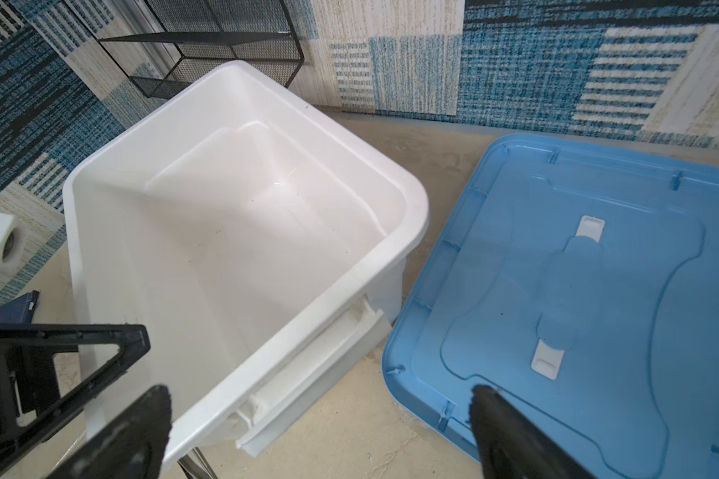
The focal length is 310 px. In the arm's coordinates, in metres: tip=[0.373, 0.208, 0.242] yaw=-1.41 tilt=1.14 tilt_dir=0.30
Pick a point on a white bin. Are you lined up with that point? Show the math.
White bin: pixel (245, 225)
Going straight down, the gripper lands at: (392, 456)
Offset right in the picture ~ -0.171 m
Offset up in the picture ~ 0.264 m
Picture right, in the arm's axes = (cos(yaw), sin(yaw)) = (cos(-1.41), sin(-1.41)) = (0.160, -0.987)
Picture up, in the arm's axes = (-sin(yaw), cos(yaw)) = (0.987, 0.160)
Move = offset right * picture right + offset up * picture up = -0.171 * (0.160, -0.987) + 0.264 * (0.987, 0.160) = (0.233, 0.211) m
Target = tip + move = (0.373, 0.208) + (0.233, 0.211) = (0.606, 0.419) m
Distance to move = sqrt(0.233**2 + 0.211**2) = 0.314 m
Lined up (within 0.02 m)? 0.314 >= 0.02, so no
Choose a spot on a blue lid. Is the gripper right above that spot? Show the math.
Blue lid: pixel (594, 268)
Going straight down, the gripper lands at: (392, 456)
Offset right in the picture ~ 0.211 m
Offset up in the picture ~ 0.131 m
Picture right, in the arm's axes = (cos(yaw), sin(yaw)) = (cos(-1.41), sin(-1.41)) = (0.160, -0.987)
Picture up, in the arm's axes = (-sin(yaw), cos(yaw)) = (0.987, 0.160)
Move = offset right * picture right + offset up * picture up = 0.211 * (0.160, -0.987) + 0.131 * (0.987, 0.160) = (0.163, -0.187) m
Target = tip + move = (0.373, 0.208) + (0.163, -0.187) = (0.536, 0.021) m
Distance to move = sqrt(0.163**2 + (-0.187)**2) = 0.248 m
Lined up (within 0.02 m)? 0.248 >= 0.02, so no
